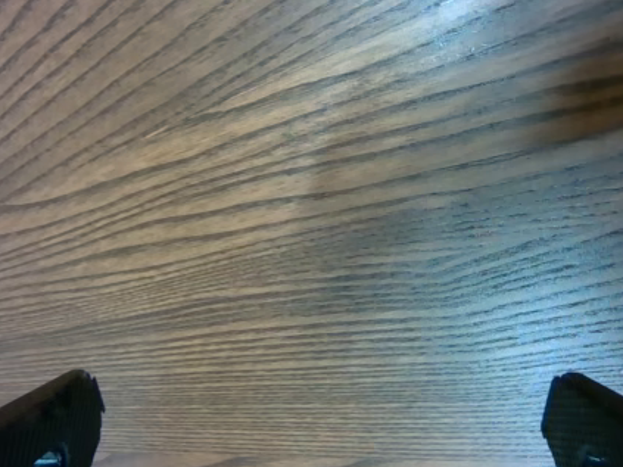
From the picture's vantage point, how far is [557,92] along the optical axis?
0.12 metres

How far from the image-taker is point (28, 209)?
0.23m

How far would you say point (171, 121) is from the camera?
0.18 m

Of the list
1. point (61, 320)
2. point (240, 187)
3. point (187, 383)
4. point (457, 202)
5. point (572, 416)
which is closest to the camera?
point (572, 416)

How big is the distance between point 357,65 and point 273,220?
65 mm

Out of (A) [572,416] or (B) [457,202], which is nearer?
(A) [572,416]

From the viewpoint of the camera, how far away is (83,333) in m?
0.26

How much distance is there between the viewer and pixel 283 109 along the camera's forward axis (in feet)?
0.52

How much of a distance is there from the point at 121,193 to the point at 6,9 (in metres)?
0.08

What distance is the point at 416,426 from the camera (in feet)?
0.64

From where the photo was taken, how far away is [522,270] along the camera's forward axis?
149 mm

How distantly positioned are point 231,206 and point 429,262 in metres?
0.08

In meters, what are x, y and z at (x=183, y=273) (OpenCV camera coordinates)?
(-0.056, 0.017, 0.210)

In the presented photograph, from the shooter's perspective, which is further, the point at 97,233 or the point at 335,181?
the point at 97,233

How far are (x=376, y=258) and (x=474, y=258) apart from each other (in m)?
0.03

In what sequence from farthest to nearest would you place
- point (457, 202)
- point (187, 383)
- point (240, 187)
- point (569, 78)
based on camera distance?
point (187, 383) > point (240, 187) > point (457, 202) > point (569, 78)

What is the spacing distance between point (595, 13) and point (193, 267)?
6.55 inches

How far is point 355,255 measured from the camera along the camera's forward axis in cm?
17.1

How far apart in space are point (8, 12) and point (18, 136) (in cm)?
5.3

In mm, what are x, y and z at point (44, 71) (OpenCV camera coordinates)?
(-107, -65, 192)

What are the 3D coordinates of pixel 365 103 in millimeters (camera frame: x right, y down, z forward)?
(17, -40, 146)

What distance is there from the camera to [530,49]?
123 mm

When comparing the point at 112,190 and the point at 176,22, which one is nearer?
the point at 176,22
